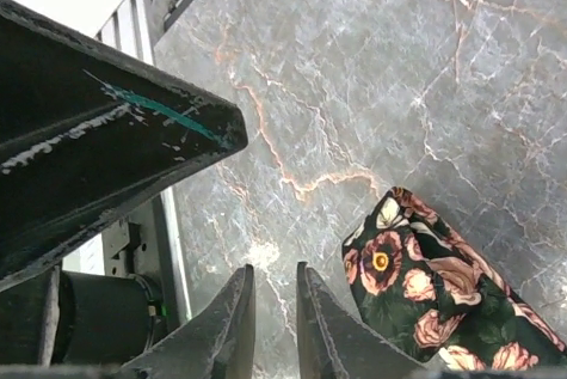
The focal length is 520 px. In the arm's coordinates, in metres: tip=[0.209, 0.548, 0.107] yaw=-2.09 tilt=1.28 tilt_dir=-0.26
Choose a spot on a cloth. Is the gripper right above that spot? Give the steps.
Cloth: pixel (439, 301)
Going straight down, the gripper lands at: (381, 299)
Error right in the picture ~ 0.021 m
Error up in the picture ~ -0.003 m
Picture right, in the arm's axes = (cos(yaw), sin(yaw)) = (cos(-2.09), sin(-2.09)) = (-0.496, -0.868)
Picture up, in the arm's axes = (-sin(yaw), cos(yaw)) = (0.868, -0.496)
Move = error right * picture right + error up * picture up = 0.021 * (-0.496, -0.868) + (-0.003) * (0.868, -0.496) = (-0.013, -0.017) m
Goal = tip + move = (0.209, 0.548) + (-0.013, -0.017) = (0.196, 0.531) m
Distance to move = sqrt((-0.013)**2 + (-0.017)**2) = 0.021 m
Lined up (within 0.02 m)? 0.021 >= 0.02, so no
